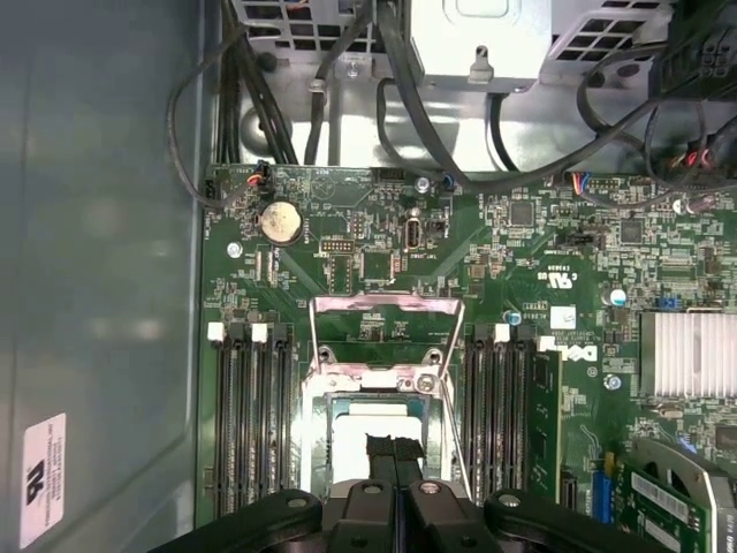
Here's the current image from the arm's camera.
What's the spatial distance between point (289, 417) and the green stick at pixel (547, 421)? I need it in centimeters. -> Approx. 12.5 cm
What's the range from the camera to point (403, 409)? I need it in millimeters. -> Approx. 228 mm
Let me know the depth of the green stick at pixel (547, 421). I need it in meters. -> Approx. 0.212 m
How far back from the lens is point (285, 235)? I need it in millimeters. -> Approx. 229 mm
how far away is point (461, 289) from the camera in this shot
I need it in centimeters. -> Approx. 23.7 cm
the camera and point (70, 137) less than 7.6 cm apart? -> No
